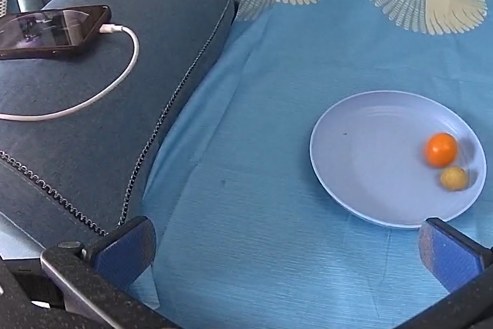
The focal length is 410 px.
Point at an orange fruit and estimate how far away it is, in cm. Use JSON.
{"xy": [442, 148], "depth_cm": 42.4}
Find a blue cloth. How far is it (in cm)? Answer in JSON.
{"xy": [254, 252], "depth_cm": 37.1}
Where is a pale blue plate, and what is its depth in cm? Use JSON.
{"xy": [369, 141], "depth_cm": 46.4}
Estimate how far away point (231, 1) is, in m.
0.67
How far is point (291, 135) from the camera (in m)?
0.48
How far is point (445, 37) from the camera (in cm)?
60.7
